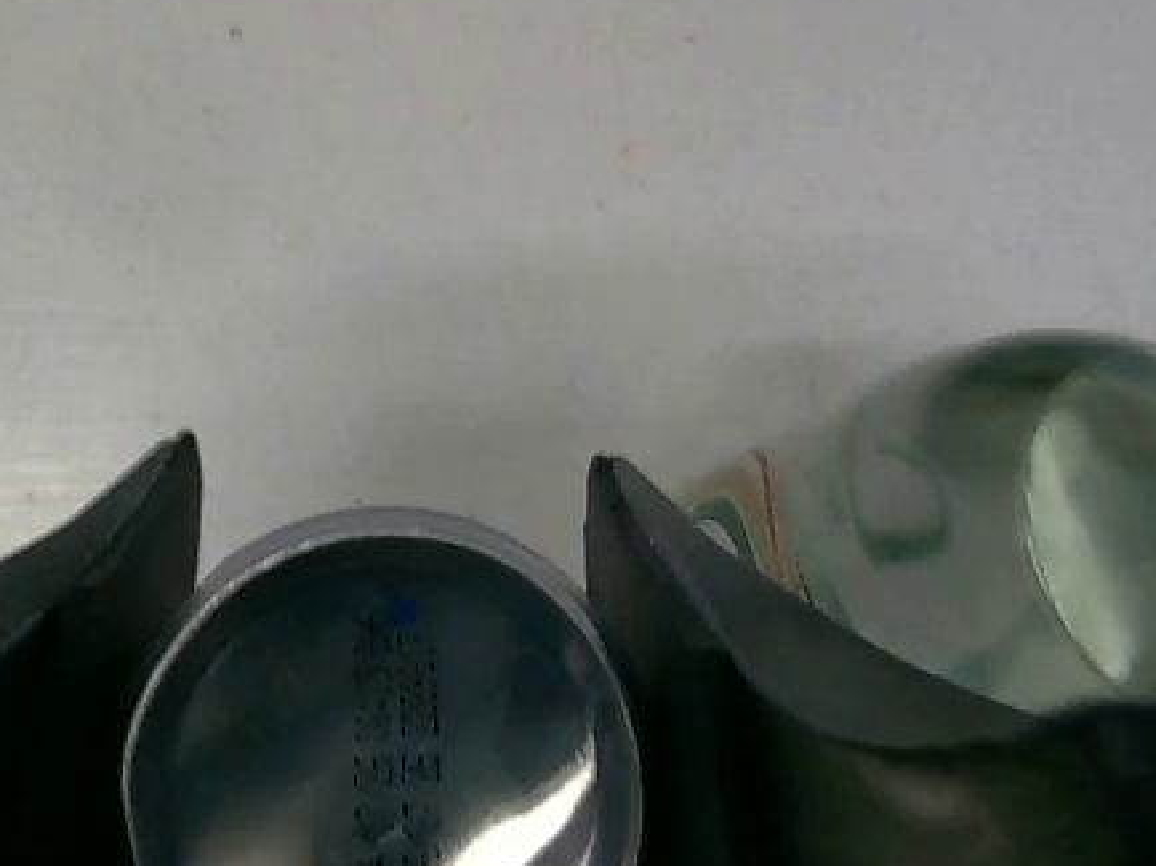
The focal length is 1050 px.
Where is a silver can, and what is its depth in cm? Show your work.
Position in the image: (384, 763)
Edges: (126, 746), (637, 746)
Span in the image = 637 − 126 = 511 px
Real span ≈ 4.4 cm
Depth = focal length × real span / span in the image = 1050 × 4.4 / 511 = 9.0 cm
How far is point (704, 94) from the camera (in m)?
0.28
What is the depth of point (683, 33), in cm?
28.9
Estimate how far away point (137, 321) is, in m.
0.24
